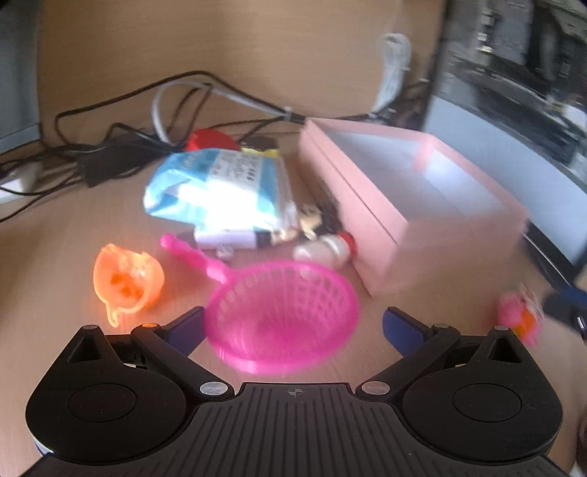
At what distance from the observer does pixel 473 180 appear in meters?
0.274

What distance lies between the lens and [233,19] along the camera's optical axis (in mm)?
264

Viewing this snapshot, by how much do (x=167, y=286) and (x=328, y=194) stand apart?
0.501 feet

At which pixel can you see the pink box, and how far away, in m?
(410,205), 0.291 m

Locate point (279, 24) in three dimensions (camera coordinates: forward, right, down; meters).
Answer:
(0.290, -0.021, -0.301)

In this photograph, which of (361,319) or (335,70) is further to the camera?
(335,70)

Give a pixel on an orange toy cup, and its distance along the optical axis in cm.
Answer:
(126,280), 15.1 cm

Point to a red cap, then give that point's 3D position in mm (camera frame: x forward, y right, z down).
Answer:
[350, 244], at (201, 41, 2)

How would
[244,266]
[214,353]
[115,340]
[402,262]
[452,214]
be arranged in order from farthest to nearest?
[452,214]
[244,266]
[402,262]
[214,353]
[115,340]

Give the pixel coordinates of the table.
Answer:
(55, 239)

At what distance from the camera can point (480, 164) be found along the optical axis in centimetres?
31.3

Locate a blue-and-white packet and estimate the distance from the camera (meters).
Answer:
[217, 189], 0.172 meters

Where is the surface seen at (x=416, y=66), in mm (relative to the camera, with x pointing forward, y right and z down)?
(390, 223, -320)

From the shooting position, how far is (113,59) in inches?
9.17

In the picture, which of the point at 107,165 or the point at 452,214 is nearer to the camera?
the point at 107,165

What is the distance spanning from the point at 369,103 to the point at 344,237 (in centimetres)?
33.7

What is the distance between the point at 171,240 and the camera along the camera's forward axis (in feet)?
0.625

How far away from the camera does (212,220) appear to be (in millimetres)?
186

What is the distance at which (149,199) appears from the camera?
0.180 metres

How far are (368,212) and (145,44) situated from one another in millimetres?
338

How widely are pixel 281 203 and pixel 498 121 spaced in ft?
1.070

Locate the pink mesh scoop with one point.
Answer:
(282, 317)

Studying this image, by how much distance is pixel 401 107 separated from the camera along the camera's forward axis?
42.2cm
